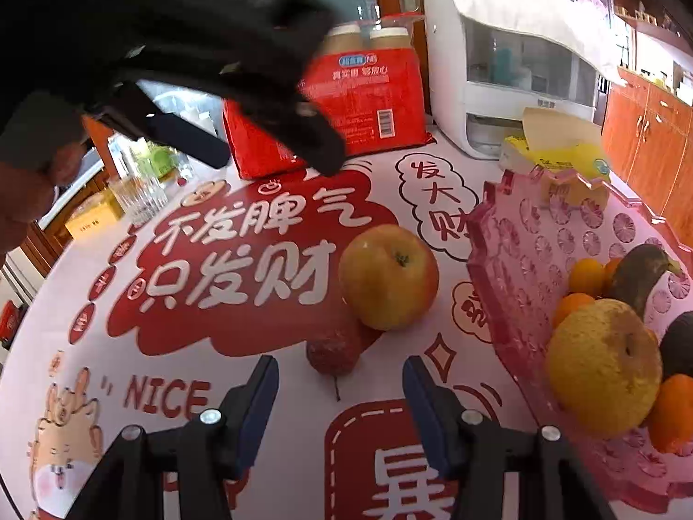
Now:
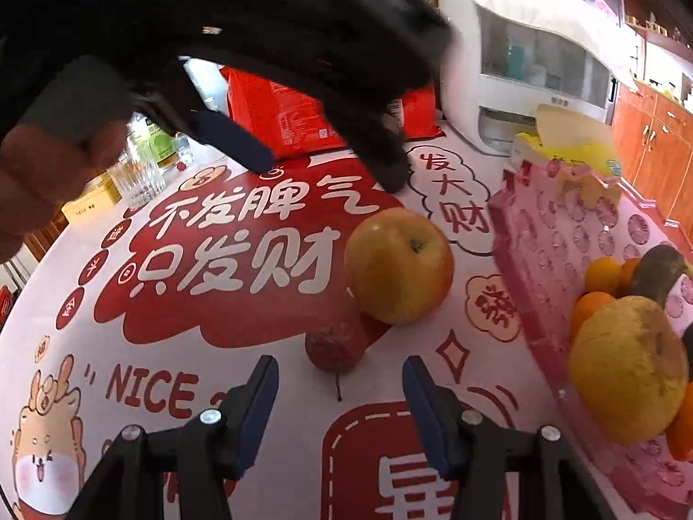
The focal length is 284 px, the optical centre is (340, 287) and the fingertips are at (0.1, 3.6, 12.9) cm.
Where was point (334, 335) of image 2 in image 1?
[332, 343]
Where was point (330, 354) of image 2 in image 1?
[329, 361]
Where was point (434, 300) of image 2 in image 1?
[421, 306]
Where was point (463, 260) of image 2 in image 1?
[449, 268]
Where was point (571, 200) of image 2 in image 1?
[555, 204]
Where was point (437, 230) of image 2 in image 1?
[421, 243]
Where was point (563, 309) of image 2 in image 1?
[547, 310]
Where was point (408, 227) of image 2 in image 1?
[395, 242]
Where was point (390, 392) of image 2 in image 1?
[383, 391]
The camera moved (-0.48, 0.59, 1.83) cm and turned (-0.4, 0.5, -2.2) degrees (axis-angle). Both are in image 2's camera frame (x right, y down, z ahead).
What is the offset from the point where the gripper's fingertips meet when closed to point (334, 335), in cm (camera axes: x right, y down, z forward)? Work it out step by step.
Same point in image 1: (332, 343)
Lens distortion: small
With the camera's turn undone = (332, 343) rotated by (0.4, -0.5, 2.2) degrees = (327, 341)
Parallax in x = 327 - 334 = -7 px, too small to triangulate
Depth by eye ~ 14.1 cm
Right of the camera = (x - centre x) * depth / focal length = (334 - 340) * 14.1 / 284 = -0.3 cm
Down from the camera = (y - centre y) * depth / focal length = (335 - 287) * 14.1 / 284 = 2.4 cm
From the fingertips = (right, down, depth) - fingertips = (-0.3, 2.4, 14.1) - (0.1, 3.6, 12.9) = (-0.4, -1.2, 1.2) cm
Is that point where the fingertips would close? maybe
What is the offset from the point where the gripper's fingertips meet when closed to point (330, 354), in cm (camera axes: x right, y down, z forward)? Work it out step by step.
Same point in image 1: (329, 361)
Lens distortion: small
With the camera's turn undone = (329, 361) rotated by (0.4, -0.5, 2.2) degrees = (324, 358)
Parallax in x = 324 - 330 = -6 px, too small to triangulate
Depth by eye ~ 14.0 cm
Right of the camera = (x - centre x) * depth / focal length = (330 - 340) * 14.0 / 284 = -0.5 cm
Down from the camera = (y - centre y) * depth / focal length = (354 - 287) * 14.0 / 284 = 3.3 cm
From the fingertips = (right, down, depth) - fingertips = (-0.5, 3.3, 14.0) - (0.1, 3.6, 12.9) = (-0.6, -0.3, 1.1) cm
Is that point where the fingertips would close? maybe
